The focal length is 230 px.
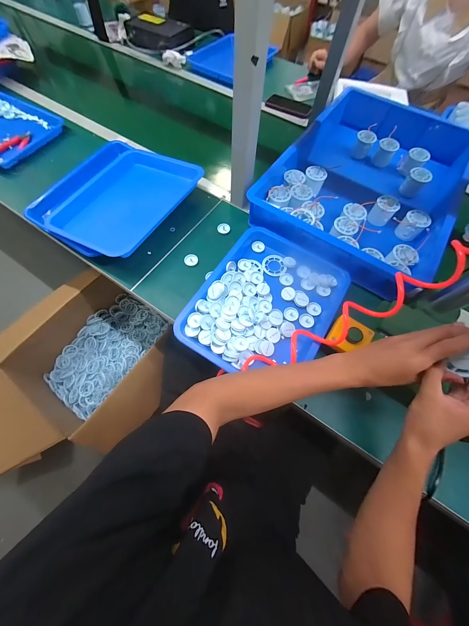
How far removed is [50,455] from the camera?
3.454 ft

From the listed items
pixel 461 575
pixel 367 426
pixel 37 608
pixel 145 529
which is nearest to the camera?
pixel 37 608

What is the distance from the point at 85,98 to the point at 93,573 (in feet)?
8.473

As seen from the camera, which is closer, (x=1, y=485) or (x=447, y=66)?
(x=447, y=66)

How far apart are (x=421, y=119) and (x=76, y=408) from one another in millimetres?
1484

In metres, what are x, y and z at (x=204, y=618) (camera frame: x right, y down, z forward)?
(-0.019, 0.191, 0.143)

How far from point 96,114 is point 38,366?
2034 millimetres

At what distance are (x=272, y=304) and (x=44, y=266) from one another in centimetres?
149.5

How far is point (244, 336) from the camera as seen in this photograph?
0.450 m

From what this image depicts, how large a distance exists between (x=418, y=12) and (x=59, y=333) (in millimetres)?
1758

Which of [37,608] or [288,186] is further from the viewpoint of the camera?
[288,186]

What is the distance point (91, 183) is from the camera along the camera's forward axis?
615 mm

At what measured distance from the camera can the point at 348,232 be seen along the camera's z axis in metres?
0.520

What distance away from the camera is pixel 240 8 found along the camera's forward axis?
0.320 m

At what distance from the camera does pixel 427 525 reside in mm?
594

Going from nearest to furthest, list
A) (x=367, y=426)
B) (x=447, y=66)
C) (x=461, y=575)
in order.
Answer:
1. (x=367, y=426)
2. (x=461, y=575)
3. (x=447, y=66)

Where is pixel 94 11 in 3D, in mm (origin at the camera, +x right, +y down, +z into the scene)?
(-559, -1201, 914)

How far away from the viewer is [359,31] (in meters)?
0.974

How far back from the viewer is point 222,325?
0.450m

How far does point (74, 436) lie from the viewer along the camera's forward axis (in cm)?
66.6

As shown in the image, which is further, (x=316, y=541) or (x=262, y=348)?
(x=316, y=541)

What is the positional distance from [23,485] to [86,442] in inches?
26.26

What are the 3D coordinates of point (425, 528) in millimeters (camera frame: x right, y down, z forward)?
(497, 560, 595)
